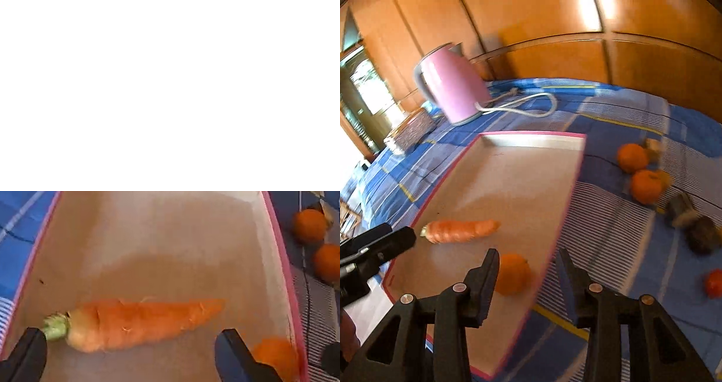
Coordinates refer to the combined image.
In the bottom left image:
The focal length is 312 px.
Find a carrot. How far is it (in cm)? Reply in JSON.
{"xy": [132, 323], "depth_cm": 17.0}
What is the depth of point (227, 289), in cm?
23.8
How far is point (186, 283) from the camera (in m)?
0.232
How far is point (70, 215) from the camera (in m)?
0.238
